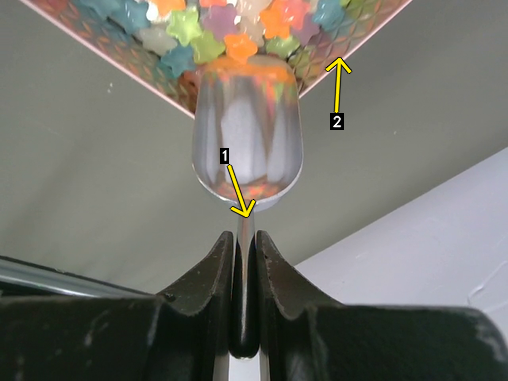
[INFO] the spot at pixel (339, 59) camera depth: 18 cm
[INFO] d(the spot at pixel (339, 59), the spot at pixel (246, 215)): 11 cm
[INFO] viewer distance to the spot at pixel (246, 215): 14 cm
